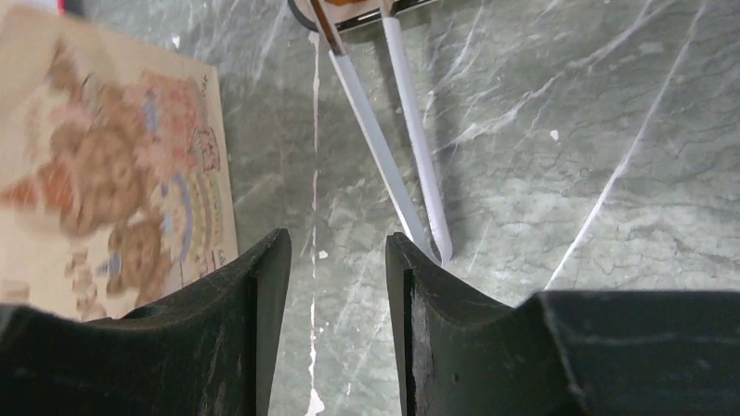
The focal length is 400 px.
> left/right distance from the fingertips to the cream-beige printed paper bag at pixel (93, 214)
Answer in m.
0.151 to the left
> How far ahead of the fingertips, in the direction they point, is the cream-beige printed paper bag? Answer in m.
0.062
